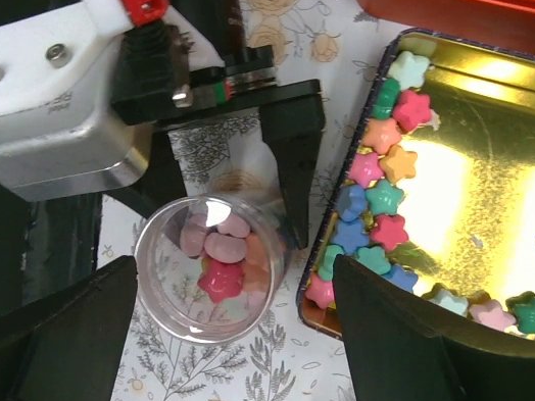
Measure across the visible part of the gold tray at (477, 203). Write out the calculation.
Physical size ≈ 14.9 cm
Opposite edges: (476, 297), (486, 49)
Size in pixels = √((486 − 476)² + (297 − 49)²) = 248 px
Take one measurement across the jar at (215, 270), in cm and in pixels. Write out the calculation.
Physical size ≈ 6.5 cm
Opposite edges: (209, 194), (221, 343)
Size in pixels = √((221 − 209)² + (343 − 194)²) = 149 px
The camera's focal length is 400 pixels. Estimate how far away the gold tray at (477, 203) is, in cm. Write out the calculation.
Depth = focal length × physical size ÷ size in pixels = 400 × 14.9 ÷ 248 = 24.0 cm
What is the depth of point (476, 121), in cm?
24.5
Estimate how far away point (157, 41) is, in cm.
9.2
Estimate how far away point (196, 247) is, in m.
0.219
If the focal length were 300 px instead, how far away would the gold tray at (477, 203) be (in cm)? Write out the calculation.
Depth = focal length × physical size ÷ size in pixels = 300 × 14.9 ÷ 248 = 18.0 cm
